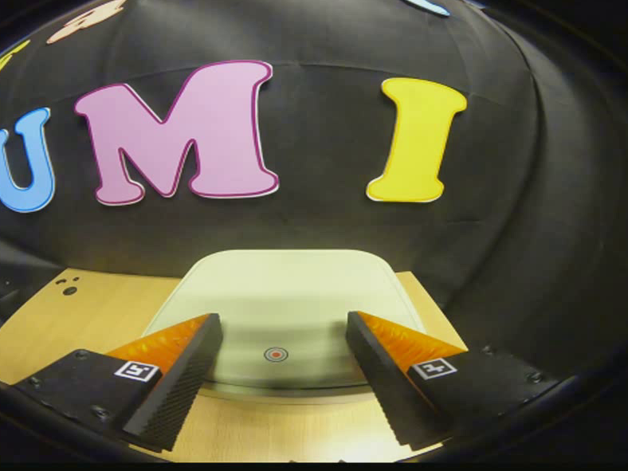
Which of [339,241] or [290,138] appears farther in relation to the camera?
[339,241]

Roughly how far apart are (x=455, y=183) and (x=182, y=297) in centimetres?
53.6

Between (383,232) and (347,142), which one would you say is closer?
(347,142)

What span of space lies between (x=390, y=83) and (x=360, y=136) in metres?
0.122

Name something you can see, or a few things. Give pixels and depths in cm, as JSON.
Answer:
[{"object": "pale lid", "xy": [290, 299], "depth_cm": 21.1}]

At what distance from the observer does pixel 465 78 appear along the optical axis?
1.046 feet

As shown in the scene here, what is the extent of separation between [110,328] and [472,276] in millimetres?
1046

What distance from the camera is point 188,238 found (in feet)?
1.631

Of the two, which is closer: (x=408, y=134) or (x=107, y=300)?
(x=408, y=134)

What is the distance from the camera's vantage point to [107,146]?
0.307 meters

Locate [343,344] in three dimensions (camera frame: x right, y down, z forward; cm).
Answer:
(2.3, 8.7, 16.0)

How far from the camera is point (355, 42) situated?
0.280 m

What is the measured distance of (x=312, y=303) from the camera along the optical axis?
0.207m

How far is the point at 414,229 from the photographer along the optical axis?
54.0 centimetres

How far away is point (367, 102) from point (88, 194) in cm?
58.3

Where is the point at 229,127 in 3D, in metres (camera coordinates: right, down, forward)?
(-0.129, -0.193, 0.341)

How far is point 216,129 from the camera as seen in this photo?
1.117 ft

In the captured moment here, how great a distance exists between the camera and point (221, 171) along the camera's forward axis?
1.280ft
